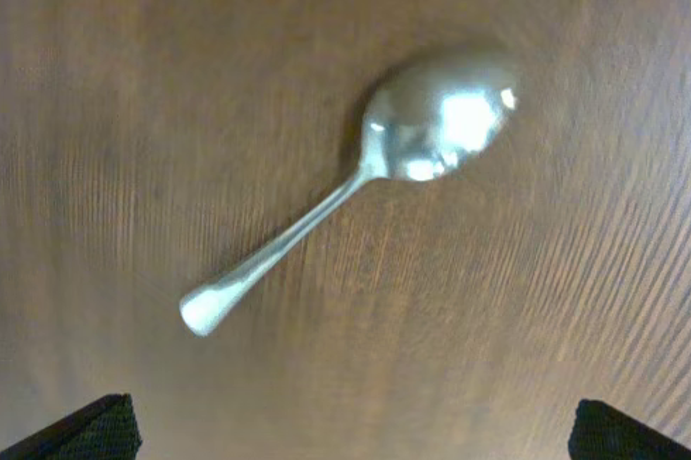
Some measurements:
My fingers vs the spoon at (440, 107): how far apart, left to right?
Approximately 0.035 metres right.

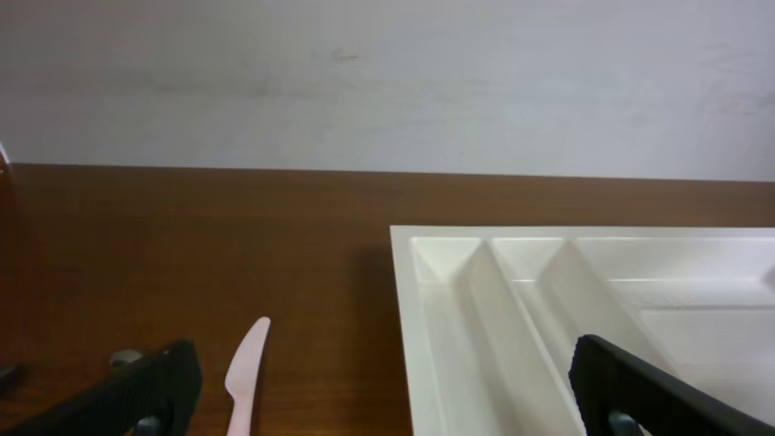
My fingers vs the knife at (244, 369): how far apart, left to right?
Approximately 0.105 metres left.

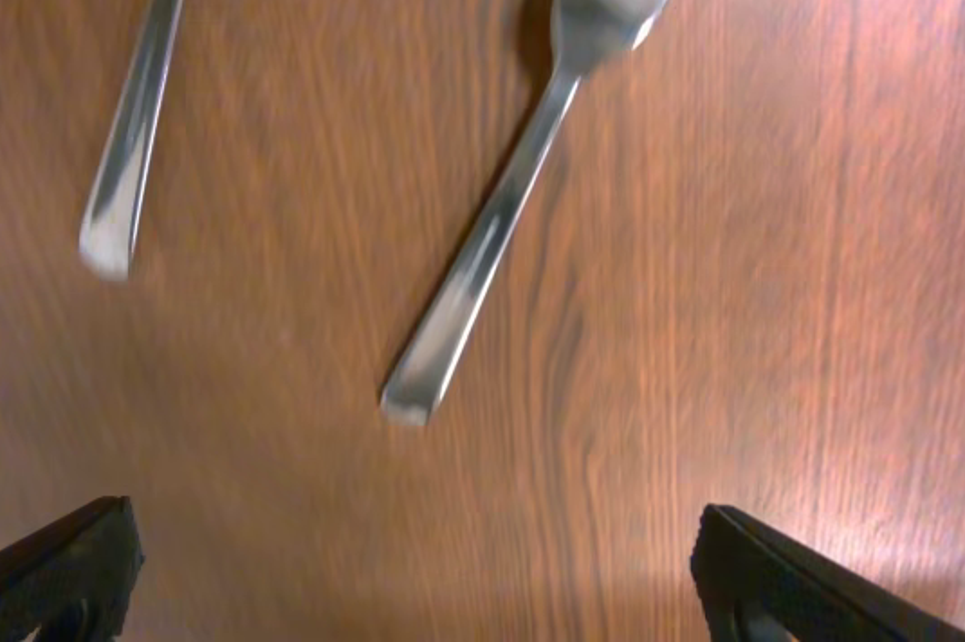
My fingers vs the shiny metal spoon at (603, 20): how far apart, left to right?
Approximately 0.048 metres right.

